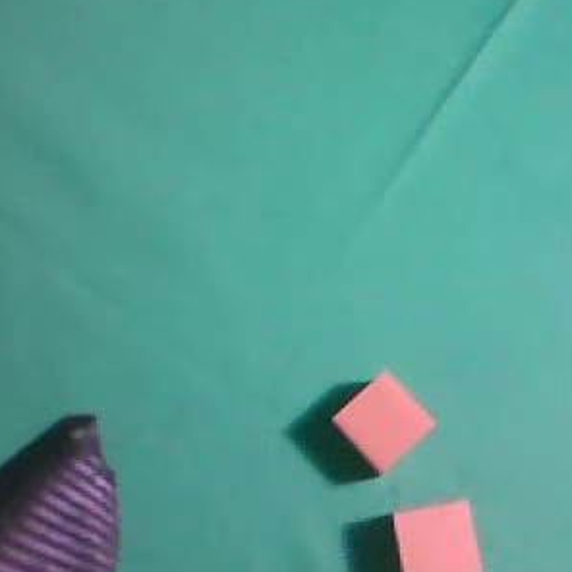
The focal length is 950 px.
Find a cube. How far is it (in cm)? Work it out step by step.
Pixel: (381, 420)
Edges: (358, 393), (408, 449)
Apparent span = sqrt((408 - 358)**2 + (449 - 393)**2) = 75 px
True span ~ 3.0 cm
Depth = focal length * true span / apparent span = 950 * 3.0 / 75 = 38.0 cm
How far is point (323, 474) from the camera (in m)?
0.402
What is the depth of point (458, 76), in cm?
46.7
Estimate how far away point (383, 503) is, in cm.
40.0
